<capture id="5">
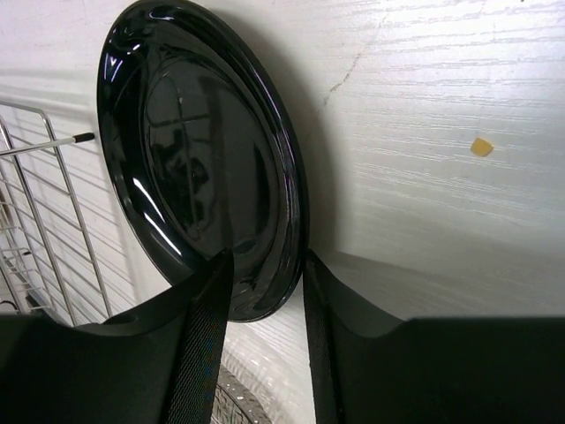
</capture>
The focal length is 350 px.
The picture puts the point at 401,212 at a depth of 12 centimetres.
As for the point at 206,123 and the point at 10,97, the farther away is the point at 10,97.
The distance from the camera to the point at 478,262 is 10 centimetres.
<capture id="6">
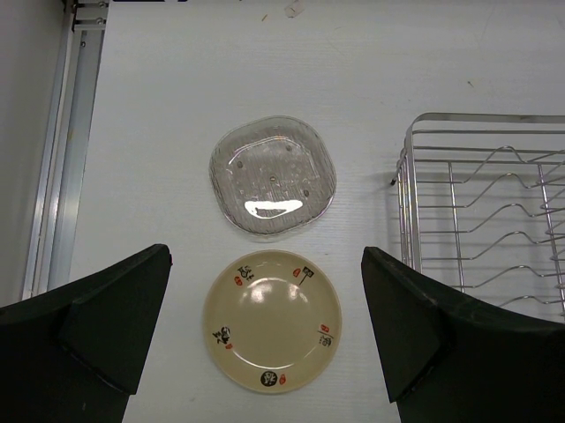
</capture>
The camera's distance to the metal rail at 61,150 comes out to 47 centimetres.
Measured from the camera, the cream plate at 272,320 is 39 centimetres away.
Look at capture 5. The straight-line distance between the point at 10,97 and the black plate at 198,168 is 32 centimetres.
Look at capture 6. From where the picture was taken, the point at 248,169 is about 43 centimetres away.
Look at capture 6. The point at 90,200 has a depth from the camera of 43 centimetres.
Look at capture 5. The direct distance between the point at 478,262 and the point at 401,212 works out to 3 centimetres.
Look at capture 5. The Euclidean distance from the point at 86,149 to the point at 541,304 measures 30 centimetres.
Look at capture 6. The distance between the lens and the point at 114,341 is 10 centimetres.
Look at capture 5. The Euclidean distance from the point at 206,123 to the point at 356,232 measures 8 centimetres.
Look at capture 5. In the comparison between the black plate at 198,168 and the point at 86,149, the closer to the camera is the black plate at 198,168.
